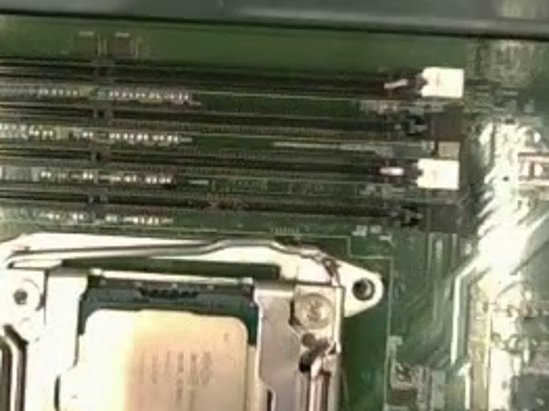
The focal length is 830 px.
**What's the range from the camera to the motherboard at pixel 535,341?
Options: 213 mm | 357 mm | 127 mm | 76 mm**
213 mm

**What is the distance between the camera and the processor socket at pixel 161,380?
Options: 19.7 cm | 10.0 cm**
19.7 cm

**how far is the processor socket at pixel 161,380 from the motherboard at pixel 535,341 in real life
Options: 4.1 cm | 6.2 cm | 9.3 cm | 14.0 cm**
9.3 cm

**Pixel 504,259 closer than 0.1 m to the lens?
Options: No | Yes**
No

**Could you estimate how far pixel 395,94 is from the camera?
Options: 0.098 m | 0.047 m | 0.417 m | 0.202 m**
0.202 m

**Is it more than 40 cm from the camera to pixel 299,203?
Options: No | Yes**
No

